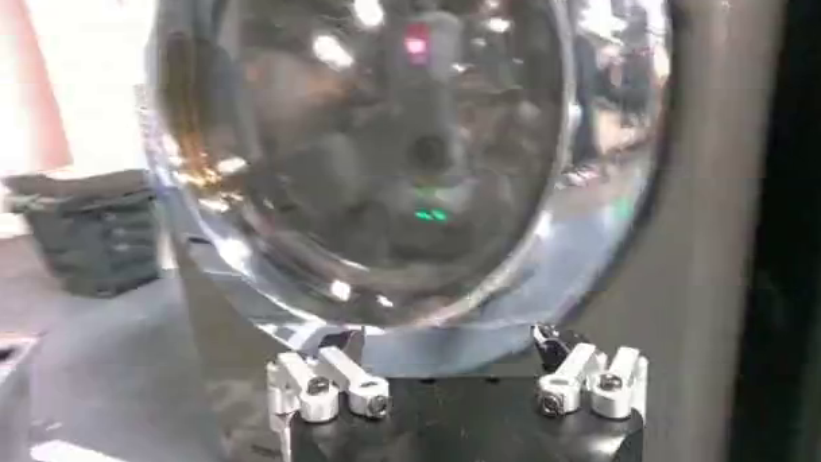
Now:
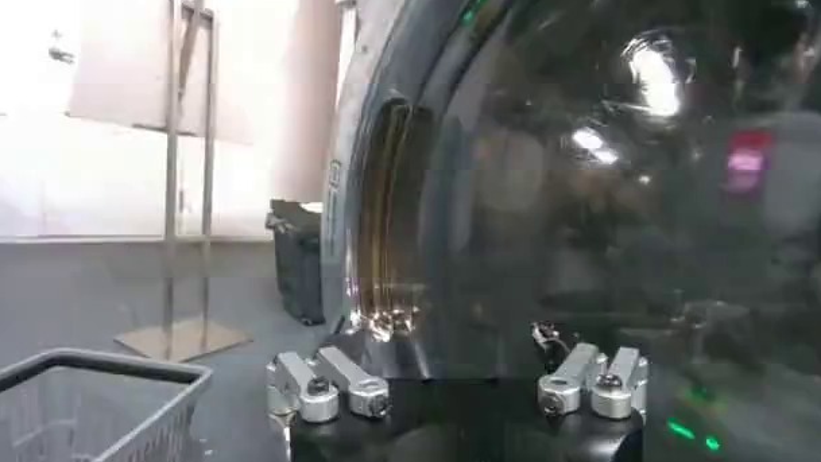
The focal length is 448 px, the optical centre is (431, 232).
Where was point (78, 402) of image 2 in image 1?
out of view
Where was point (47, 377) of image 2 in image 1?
out of view
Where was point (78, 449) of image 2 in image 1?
out of view
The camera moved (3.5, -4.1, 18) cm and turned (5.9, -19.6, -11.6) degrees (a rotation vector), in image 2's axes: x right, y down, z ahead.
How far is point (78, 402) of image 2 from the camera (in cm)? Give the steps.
Match in image 1: out of view, so can't triangulate
Depth ≈ 78.0 cm
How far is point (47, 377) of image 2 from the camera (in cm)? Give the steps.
Match in image 1: out of view, so can't triangulate
Depth ≈ 74.9 cm
